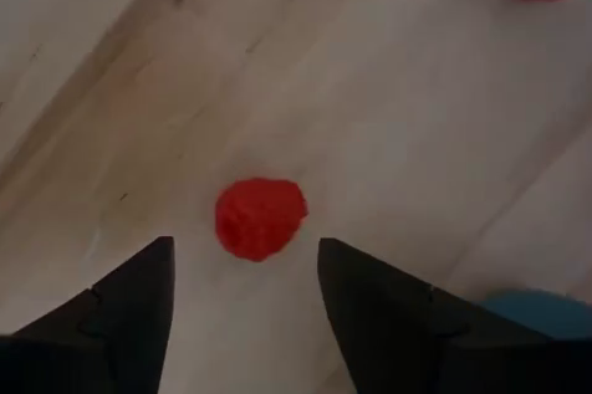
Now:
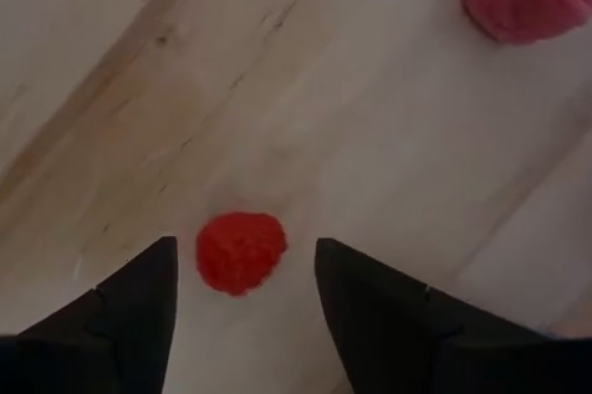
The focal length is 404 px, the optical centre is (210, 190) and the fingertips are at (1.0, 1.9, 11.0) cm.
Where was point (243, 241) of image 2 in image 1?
[262, 207]
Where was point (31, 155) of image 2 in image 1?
[48, 122]
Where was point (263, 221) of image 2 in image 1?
[282, 188]
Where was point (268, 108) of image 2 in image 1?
[286, 73]
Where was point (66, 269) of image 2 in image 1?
[84, 240]
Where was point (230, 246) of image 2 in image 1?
[250, 212]
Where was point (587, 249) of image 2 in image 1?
out of view
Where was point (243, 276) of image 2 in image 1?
[261, 242]
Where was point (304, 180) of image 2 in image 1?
[323, 146]
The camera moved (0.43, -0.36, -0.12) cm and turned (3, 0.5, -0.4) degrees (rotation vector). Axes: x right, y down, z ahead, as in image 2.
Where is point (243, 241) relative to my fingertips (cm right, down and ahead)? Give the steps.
In image 1: (262, 207)
Lens distortion: small
Without the rotation = (262, 207) rotated by (-3, -0.5, 0.4) degrees = (258, 229)
Parallax in x = 258 − 243 = 15 px
Pixels from centre = 258 − 210 = 48 px
Depth = (focal length × move right − pixels from centre × move ahead) / parallax = (404 × 0.43 − 48 × (-0.12)) / 15 = (173.72 − (-5.76)) / 15 = 179.48 / 15 = 12.0 cm
Right of the camera = (x − centre x) × depth / focal length = (243 − 210) × 12.0 / 404 = 1.0 cm
Down from the camera = (y − centre y) × depth / focal length = (241 − 190) × 12.0 / 404 = 1.5 cm
Offset = (right, down, depth) − fingertips = (1.0, 1.5, 12.0) − (1.0, 1.9, 11.0) = (0.0, -0.4, 1.0) cm
Would the fingertips close on that exact spot? maybe
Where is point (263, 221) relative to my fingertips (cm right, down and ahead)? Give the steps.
In image 1: (282, 188)
Lens distortion: small, but the point shifts too little to triangulate reliably
Estimated depth ≈ 12.0 cm
Right of the camera = (x − centre x) × depth / focal length = (263 − 210) × 12.0 / 404 = 1.6 cm
Down from the camera = (y − centre y) × depth / focal length = (221 − 190) × 12.0 / 404 = 0.9 cm
Offset = (right, down, depth) − fingertips = (1.6, 0.9, 12.0) − (1.0, 1.9, 11.0) = (0.6, -1.0, 1.0) cm
Would the fingertips close on that exact spot? maybe
